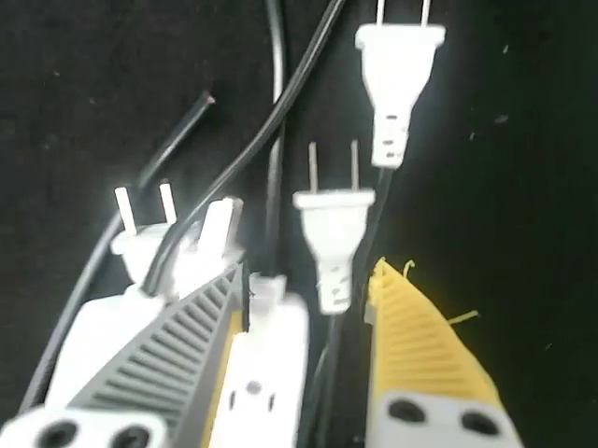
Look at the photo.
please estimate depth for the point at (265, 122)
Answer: 4.7 in
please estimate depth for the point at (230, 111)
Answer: 5.0 in
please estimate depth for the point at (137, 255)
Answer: 4.7 in
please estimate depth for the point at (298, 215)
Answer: 5.2 in
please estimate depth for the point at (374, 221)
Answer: 5.2 in
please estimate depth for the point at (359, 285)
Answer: 5.5 in
